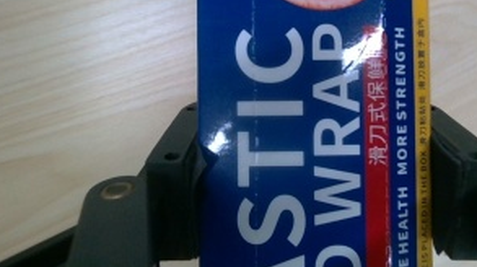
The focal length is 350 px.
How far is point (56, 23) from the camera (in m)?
0.166
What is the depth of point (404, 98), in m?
0.079
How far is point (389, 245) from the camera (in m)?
0.077
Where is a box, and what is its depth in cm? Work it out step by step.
Position in the image: (313, 82)
Edges: (198, 103), (428, 101)
Size in the image = √((428 - 198)² + (103 - 101)²) = 230 px
Real size ≈ 5.1 cm
Depth = focal length · real size / size in the image = 350 · 5.1 / 230 = 7.8 cm
